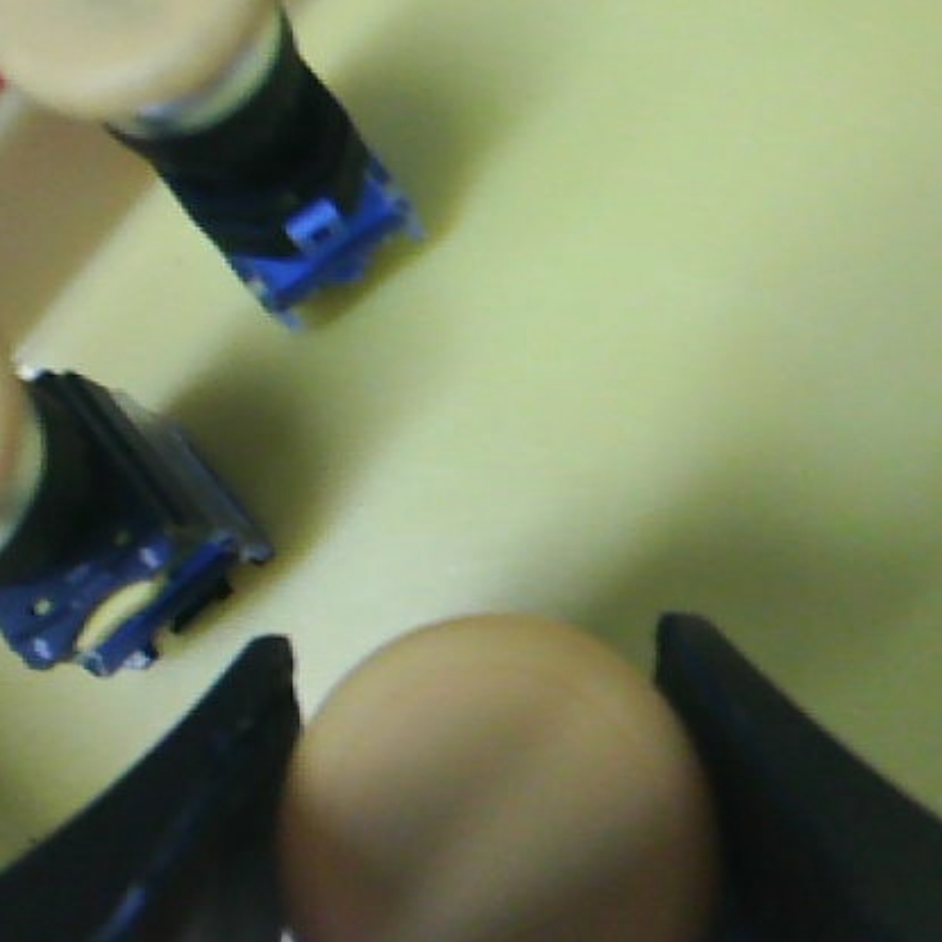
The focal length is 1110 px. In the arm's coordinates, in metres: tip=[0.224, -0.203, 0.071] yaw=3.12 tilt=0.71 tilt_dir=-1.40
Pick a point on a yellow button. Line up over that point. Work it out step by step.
Yellow button: pixel (507, 784)
Going straight down, the gripper lands at: (494, 714)
Offset right in the picture ≈ 0.005 m
Offset up in the picture ≈ -0.008 m
Picture right, in the arm's axes = (cos(yaw), sin(yaw)) = (cos(3.12), sin(3.12)) = (-1.000, 0.022)
Picture up, in the arm's axes = (-sin(yaw), cos(yaw)) = (-0.022, -1.000)
Move = offset right · picture right + offset up · picture up = 0.005 · (-1.000, 0.022) + (-0.008) · (-0.022, -1.000) = (-0.005, 0.008) m
Target = tip + move = (0.224, -0.203) + (-0.005, 0.008) = (0.219, -0.195) m
Length of the move = √((-0.005)² + 0.008²) = 0.009 m
Lined up to begin with (within 0.02 m)? 0.009 < 0.02, so yes
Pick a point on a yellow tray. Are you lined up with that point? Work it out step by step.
Yellow tray: pixel (791, 273)
Going straight down, the gripper lands at: (494, 714)
Offset right in the picture ≈ 0.042 m
Offset up in the picture ≈ 0.072 m
Picture right, in the arm's axes = (cos(yaw), sin(yaw)) = (cos(3.12), sin(3.12)) = (-1.000, 0.022)
Picture up, in the arm's axes = (-sin(yaw), cos(yaw)) = (-0.022, -1.000)
Move = offset right · picture right + offset up · picture up = 0.042 · (-1.000, 0.022) + 0.072 · (-0.022, -1.000) = (-0.044, -0.071) m
Target = tip + move = (0.224, -0.203) + (-0.044, -0.071) = (0.180, -0.274) m
Length of the move = √((-0.044)² + (-0.071)²) = 0.084 m
Lined up (within 0.02 m)? 0.084 ≥ 0.02, so no
